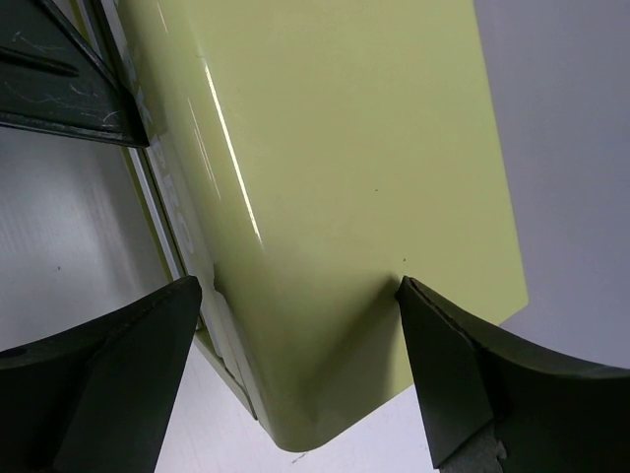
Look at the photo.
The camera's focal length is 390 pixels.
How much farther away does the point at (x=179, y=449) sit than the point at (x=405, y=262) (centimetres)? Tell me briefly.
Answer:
16.3 cm, approximately.
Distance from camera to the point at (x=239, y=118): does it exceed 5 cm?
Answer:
Yep.
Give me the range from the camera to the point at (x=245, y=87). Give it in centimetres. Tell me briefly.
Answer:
Close to 12.1 cm.
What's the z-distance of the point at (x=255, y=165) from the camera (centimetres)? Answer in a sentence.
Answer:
I'd say 12.3 cm.
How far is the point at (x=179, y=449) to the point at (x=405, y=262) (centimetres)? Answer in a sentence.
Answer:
It's about 27.3 cm.
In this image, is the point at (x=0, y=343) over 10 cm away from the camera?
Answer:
Yep.
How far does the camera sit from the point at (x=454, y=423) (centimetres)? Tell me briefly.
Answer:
Roughly 9.2 cm from the viewpoint.
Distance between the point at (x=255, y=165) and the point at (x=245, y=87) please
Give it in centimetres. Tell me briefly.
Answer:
Close to 2.4 cm.
